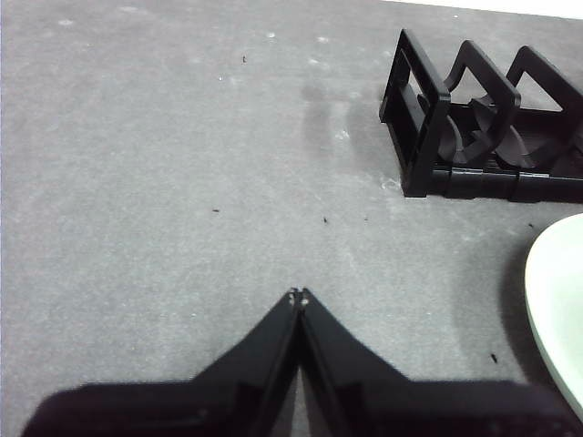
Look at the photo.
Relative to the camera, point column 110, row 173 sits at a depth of 29.2 cm.
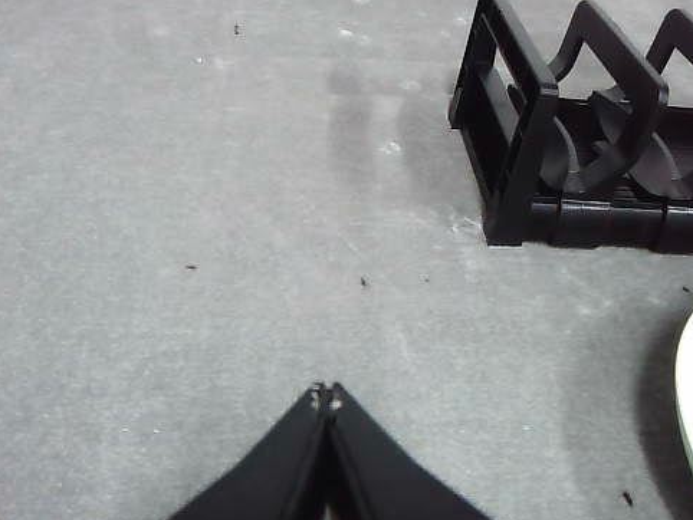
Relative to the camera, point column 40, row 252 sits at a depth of 27.0 cm.
